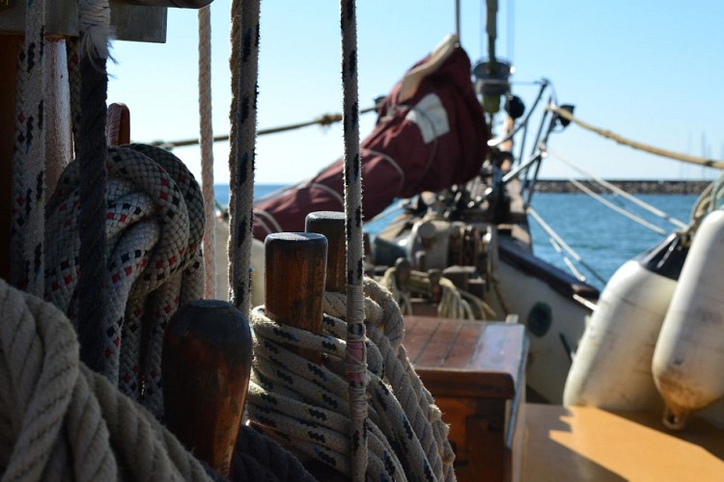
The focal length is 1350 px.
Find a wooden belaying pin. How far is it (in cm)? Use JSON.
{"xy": [208, 379], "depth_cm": 128.6}
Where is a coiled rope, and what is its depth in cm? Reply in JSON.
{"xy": [132, 258], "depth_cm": 129.0}
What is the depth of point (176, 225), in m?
1.311
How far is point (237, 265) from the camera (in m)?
1.378
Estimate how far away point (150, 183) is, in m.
1.307
